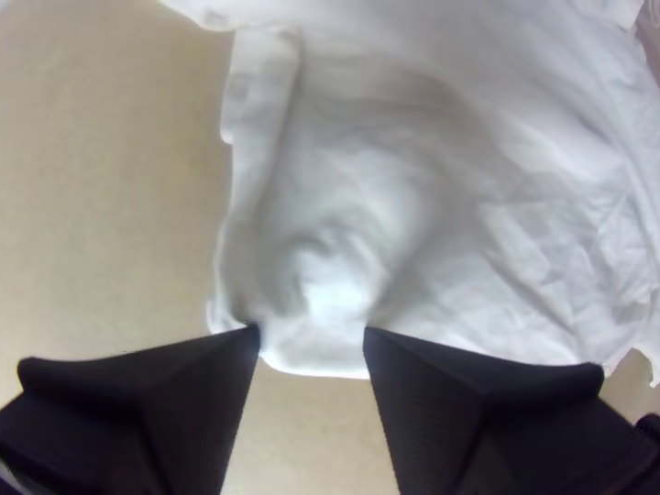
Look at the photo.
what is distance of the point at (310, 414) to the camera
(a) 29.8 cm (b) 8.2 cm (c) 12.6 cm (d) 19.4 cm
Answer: c
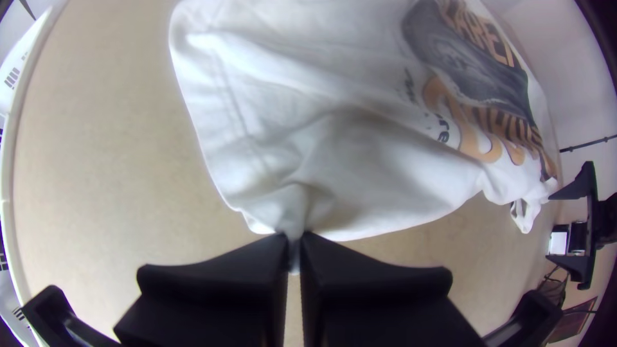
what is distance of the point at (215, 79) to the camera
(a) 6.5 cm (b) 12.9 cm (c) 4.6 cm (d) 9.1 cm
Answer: b
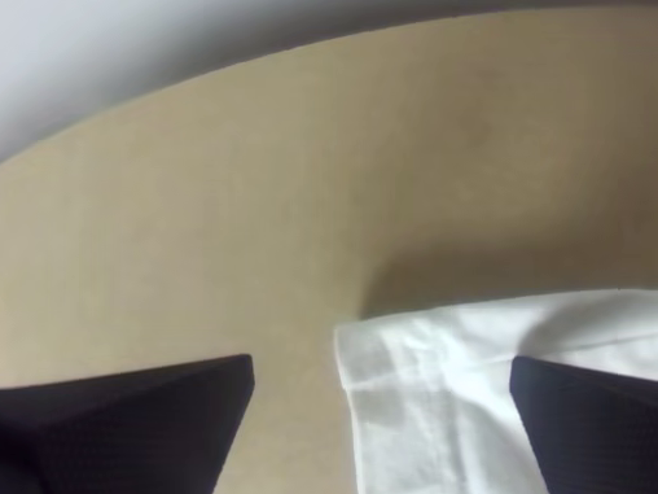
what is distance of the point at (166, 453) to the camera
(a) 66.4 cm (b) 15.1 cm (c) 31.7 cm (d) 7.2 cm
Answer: d
